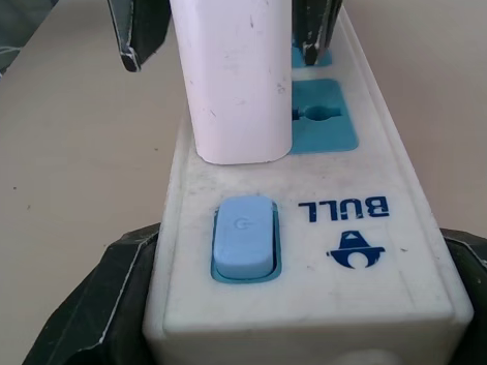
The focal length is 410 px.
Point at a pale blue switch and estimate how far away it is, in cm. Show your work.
Location: (243, 243)
Edge pixels: (214, 237), (273, 237)
Span in the image = 273 - 214 = 59 px
Real span ≈ 1.1 cm
Depth = focal length × real span / span in the image = 410 × 1.1 / 59 = 7.6 cm
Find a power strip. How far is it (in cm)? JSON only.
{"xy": [365, 297], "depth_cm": 6.9}
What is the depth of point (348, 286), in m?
0.07
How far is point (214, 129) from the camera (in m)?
0.09
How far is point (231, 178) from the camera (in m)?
0.09
